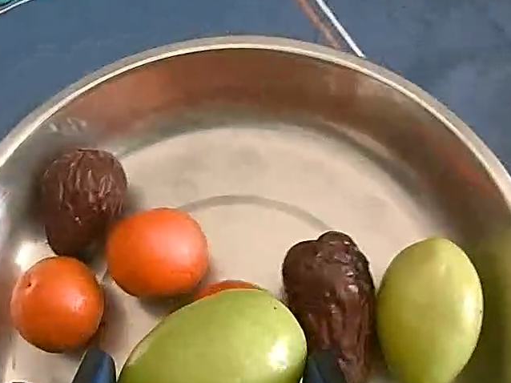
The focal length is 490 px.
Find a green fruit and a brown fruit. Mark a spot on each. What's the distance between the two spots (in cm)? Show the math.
Green fruit: at (213, 374), depth ≈ 10.6 cm
Brown fruit: at (84, 183), depth ≈ 18.0 cm
Offset in the image plane ≈ 6.9 cm
Depth offset = 18.0 - 10.6 = 7.4 cm
Total distance = sqrt(offset in the image plane^2 + depth offset^2) = sqrt(6.9^2 + 7.4^2) = 10.1 cm
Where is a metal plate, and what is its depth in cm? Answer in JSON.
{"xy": [279, 143], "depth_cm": 20.4}
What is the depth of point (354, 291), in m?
0.152
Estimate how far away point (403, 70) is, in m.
0.215
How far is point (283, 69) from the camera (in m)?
0.193
